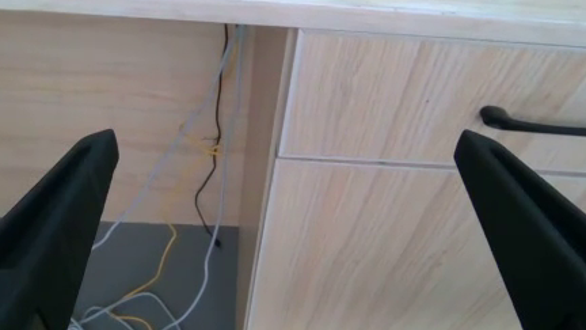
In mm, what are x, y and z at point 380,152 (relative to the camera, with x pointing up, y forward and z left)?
(11, 427, -81)

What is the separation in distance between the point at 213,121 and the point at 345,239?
55.1 cm

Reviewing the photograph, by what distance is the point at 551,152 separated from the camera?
44.4 centimetres

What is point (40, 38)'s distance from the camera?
83.2cm

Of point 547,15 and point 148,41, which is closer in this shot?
point 547,15

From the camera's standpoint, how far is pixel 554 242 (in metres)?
0.095

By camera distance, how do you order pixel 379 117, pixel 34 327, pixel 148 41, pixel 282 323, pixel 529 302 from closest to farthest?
pixel 34 327
pixel 529 302
pixel 379 117
pixel 282 323
pixel 148 41

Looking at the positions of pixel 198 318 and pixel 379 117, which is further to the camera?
pixel 198 318

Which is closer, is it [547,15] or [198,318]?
[547,15]

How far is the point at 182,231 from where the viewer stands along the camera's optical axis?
4.085 feet

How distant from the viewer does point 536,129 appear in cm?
38.6

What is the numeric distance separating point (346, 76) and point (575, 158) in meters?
0.261

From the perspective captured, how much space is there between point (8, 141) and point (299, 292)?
839mm

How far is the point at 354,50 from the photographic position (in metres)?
0.332

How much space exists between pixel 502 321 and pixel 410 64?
0.534 m

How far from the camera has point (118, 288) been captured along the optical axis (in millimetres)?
1126

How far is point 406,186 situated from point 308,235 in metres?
0.128

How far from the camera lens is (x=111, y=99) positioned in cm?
94.5

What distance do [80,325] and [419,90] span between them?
1036 mm

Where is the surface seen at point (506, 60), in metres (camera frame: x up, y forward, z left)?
(0.079, 0.352, -0.161)

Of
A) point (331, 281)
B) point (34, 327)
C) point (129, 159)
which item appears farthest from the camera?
point (129, 159)

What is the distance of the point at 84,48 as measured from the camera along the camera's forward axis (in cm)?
85.1

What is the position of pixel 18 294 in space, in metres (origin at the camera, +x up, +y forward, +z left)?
(-0.022, 0.072, 0.047)
